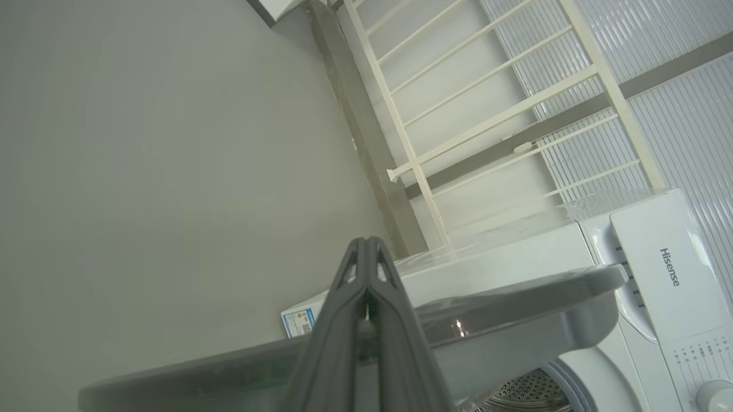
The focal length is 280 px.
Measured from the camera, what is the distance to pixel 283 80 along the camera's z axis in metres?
1.01

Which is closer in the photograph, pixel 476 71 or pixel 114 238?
pixel 114 238

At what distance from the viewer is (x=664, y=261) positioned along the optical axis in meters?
0.32

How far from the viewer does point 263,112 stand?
88.6 centimetres

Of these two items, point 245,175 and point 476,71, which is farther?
point 476,71

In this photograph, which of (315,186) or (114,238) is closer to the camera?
(114,238)

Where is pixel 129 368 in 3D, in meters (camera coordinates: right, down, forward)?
(-0.406, 0.258, 0.461)

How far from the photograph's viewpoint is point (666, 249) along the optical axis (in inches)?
12.69

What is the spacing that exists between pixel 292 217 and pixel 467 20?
103.5cm

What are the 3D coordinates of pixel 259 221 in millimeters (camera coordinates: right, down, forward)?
(-292, 6, 769)

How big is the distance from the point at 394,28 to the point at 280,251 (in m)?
1.12

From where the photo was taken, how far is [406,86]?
4.120 feet

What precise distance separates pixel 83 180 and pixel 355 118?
0.98m

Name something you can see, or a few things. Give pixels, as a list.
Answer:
- washing machine door (515, 308)

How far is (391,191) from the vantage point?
50.41 inches

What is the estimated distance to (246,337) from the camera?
0.66m

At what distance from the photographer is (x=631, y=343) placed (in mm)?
370

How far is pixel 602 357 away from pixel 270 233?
0.75 m
